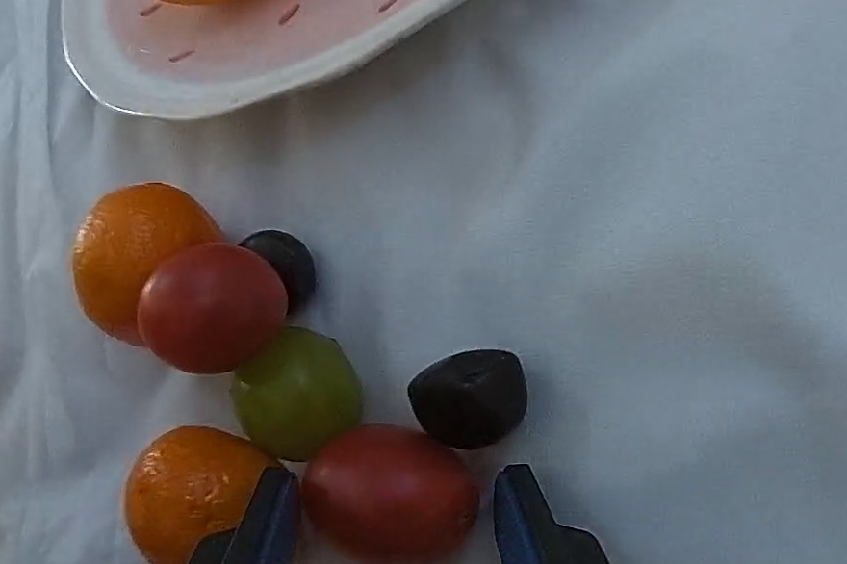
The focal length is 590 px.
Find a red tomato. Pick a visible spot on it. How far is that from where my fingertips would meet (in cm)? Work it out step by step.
Where the fingertips would meet: at (402, 496), depth ≈ 12.9 cm
Red tomato: at (390, 495), depth ≈ 11.4 cm
Ahead = object depth - fingertip depth = 11.4 - 12.9 = -1.5 cm
Right of the fingertips ≈ -0.3 cm
Down from the fingertips ≈ -0.5 cm
Total distance = √(ahead² + right² + down²) = √((-1.5)² + (-0.3)² + (-0.5)²) = 1.6 cm
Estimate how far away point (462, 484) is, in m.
0.12
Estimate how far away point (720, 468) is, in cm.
9.9
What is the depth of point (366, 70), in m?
0.14
